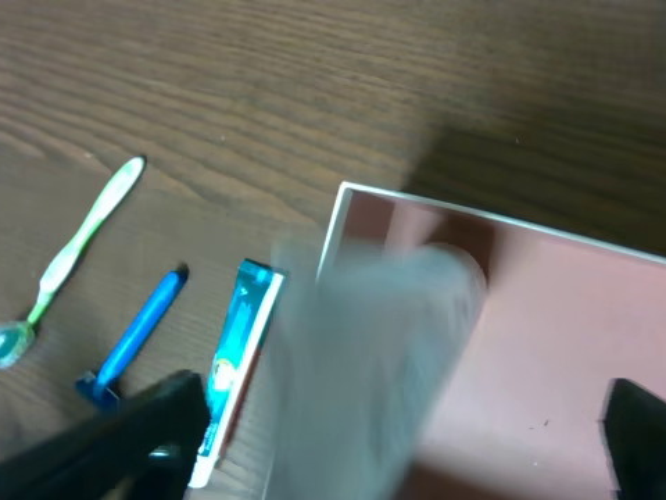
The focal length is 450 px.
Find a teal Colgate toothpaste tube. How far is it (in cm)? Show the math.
Location: (260, 279)
Opposite edges: (211, 370), (245, 382)
Span in pixels = √((245 - 211)² + (382 - 370)²) = 36 px
Actual span ≈ 2.3 cm
Depth = focal length · actual span / span in pixels = 450 · 2.3 / 36 = 28.8 cm
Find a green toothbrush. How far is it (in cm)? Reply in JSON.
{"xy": [4, 345], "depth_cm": 31.2}
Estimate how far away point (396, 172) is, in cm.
27.0
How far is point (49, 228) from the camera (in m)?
0.32
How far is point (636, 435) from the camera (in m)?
0.08
